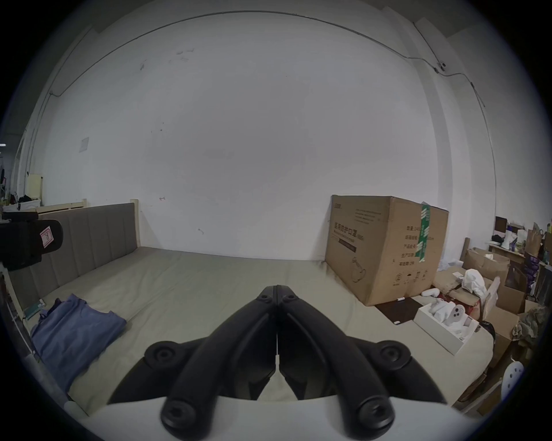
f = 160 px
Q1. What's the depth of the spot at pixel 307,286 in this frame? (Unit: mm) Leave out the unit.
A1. 789

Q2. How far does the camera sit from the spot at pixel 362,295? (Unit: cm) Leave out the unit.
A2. 65.4

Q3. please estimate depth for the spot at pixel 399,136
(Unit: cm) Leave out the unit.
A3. 107.1

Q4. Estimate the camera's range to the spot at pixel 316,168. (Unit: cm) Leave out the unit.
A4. 109.1

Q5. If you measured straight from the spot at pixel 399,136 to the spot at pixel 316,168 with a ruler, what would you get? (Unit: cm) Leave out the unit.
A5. 92.6

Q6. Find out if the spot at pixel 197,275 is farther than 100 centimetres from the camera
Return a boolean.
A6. False

